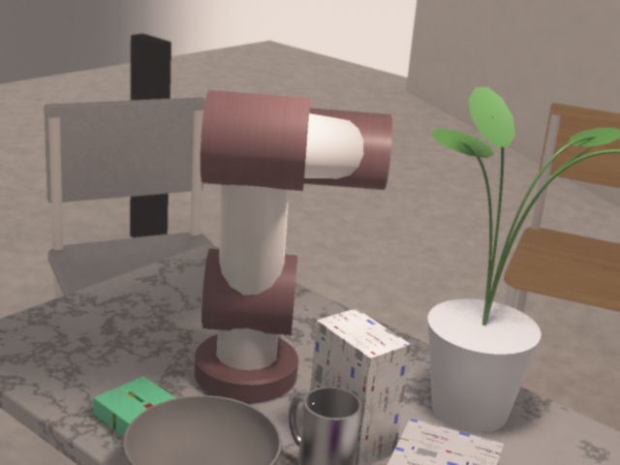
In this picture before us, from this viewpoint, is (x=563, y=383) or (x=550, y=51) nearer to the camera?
(x=563, y=383)

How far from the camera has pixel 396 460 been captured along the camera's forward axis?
3.725 ft

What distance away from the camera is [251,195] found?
44.36 inches

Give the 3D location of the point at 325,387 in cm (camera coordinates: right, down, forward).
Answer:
(1.9, 18.3, 112.9)

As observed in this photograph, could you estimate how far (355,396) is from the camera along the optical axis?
1.117 m

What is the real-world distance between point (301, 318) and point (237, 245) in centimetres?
35.5

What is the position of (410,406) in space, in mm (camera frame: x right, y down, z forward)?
(137, 237, 1305)

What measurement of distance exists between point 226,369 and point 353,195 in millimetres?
3104

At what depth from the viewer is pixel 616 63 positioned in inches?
173.26

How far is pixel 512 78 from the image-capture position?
511.5 cm

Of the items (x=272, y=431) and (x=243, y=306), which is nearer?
(x=272, y=431)

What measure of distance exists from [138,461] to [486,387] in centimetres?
44.3

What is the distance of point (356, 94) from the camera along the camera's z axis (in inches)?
235.23

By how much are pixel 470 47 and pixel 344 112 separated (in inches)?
167.80

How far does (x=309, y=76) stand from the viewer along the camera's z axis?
630.8 cm

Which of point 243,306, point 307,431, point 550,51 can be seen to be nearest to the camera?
point 307,431

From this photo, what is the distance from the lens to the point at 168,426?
1.179m
